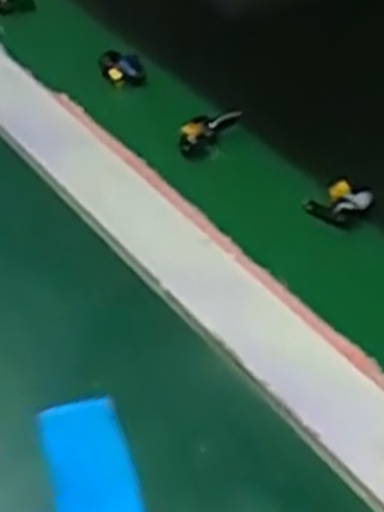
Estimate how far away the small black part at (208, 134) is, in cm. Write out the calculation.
Edge pixels: (185, 157), (234, 110)
Real size ≈ 3.9 cm
Apparent size = √((234 - 185)² + (157 - 110)²) = 68 px
Focal length ≈ 980 px
Depth = focal length · real size / apparent size = 980 · 3.9 / 68 = 56.2 cm
